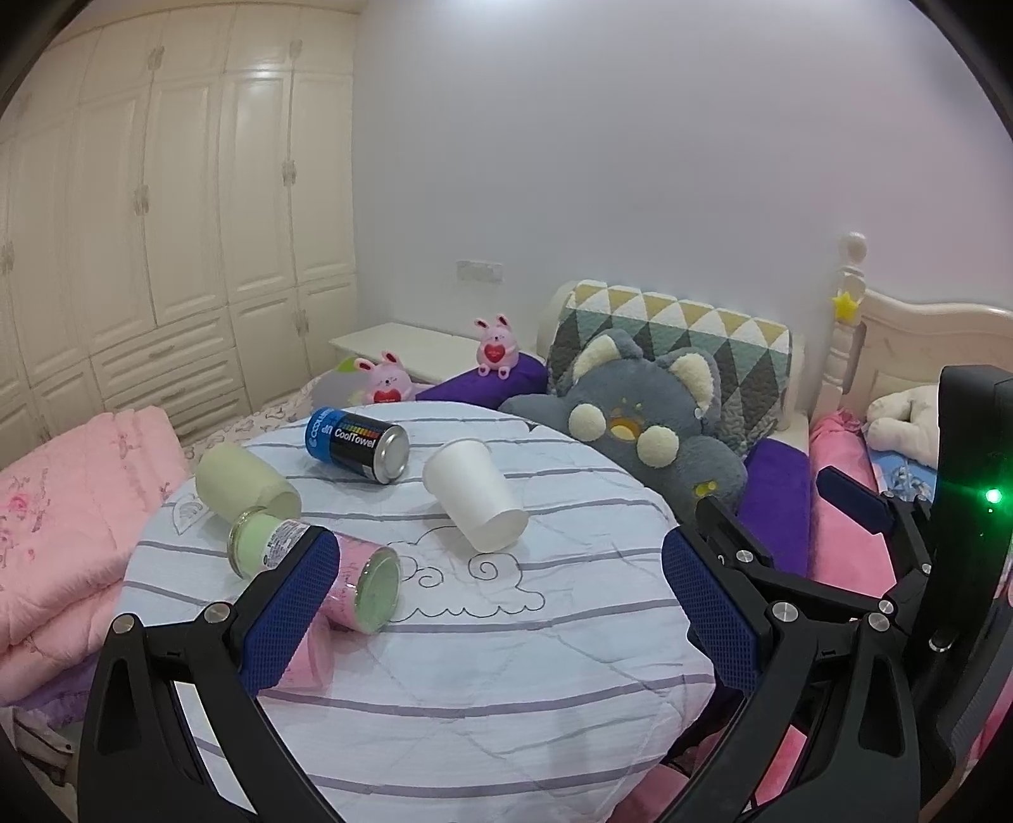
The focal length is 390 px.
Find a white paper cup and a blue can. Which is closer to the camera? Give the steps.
White paper cup: at (462, 475), depth ≈ 32.8 cm
Blue can: at (371, 447), depth ≈ 38.0 cm
Compare the depths: 32.8 < 38.0
Closer to the camera: white paper cup
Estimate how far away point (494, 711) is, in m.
0.191
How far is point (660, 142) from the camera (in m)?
0.857
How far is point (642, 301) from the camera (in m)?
1.010
